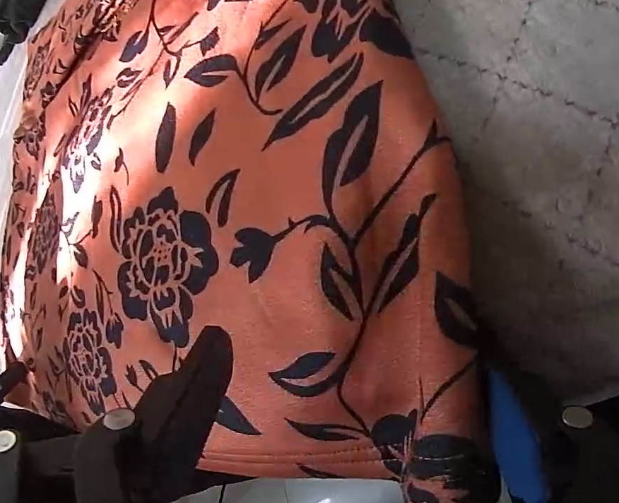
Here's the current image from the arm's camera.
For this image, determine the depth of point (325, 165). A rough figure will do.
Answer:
139mm
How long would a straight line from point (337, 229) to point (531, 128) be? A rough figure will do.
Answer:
66mm
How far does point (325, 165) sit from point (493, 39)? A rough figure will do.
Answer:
68mm
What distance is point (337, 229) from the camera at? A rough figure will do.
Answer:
135mm
